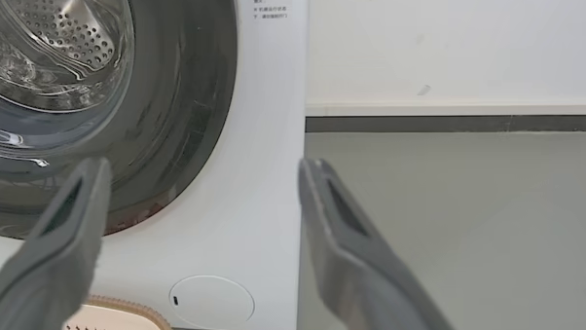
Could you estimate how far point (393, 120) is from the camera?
About 1.189 meters
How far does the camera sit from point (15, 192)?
About 0.510 meters
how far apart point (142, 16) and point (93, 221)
About 0.350 meters
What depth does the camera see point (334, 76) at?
About 1.126 meters
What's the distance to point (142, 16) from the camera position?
About 0.402 meters
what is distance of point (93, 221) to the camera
About 0.095 meters
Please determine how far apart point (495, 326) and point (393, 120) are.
About 0.542 meters
